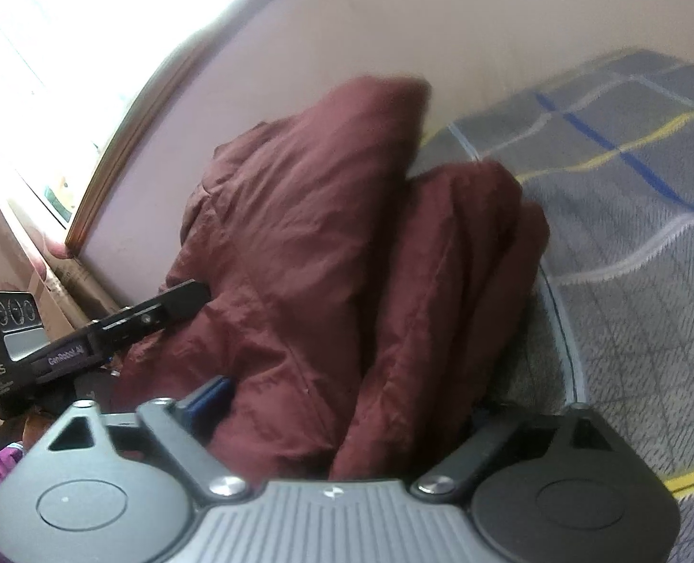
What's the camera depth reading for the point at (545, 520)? About 4.0 centimeters.
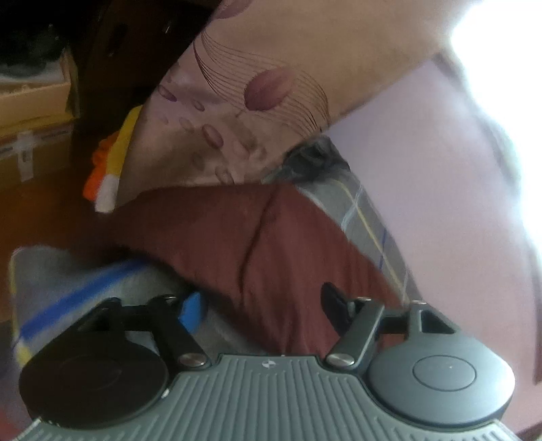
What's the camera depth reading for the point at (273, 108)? About 34.4 centimeters.
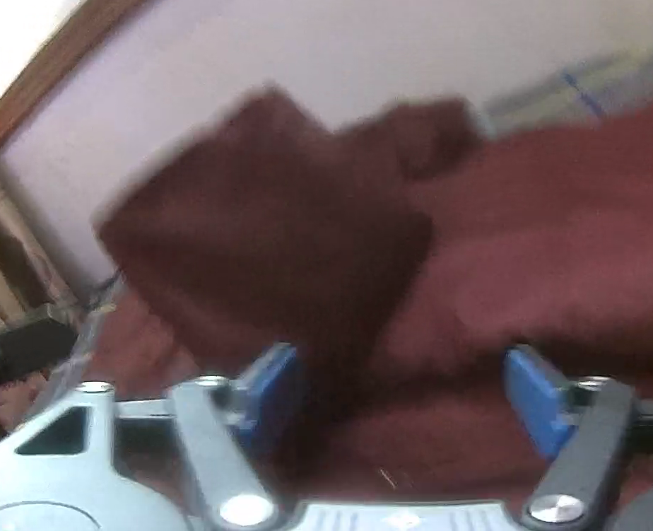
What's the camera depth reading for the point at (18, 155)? About 78.8 centimeters.
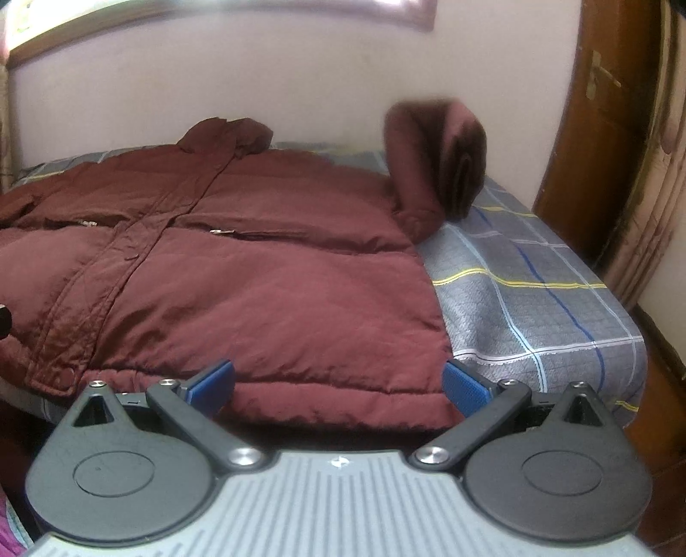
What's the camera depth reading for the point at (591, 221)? About 89.0 centimeters.
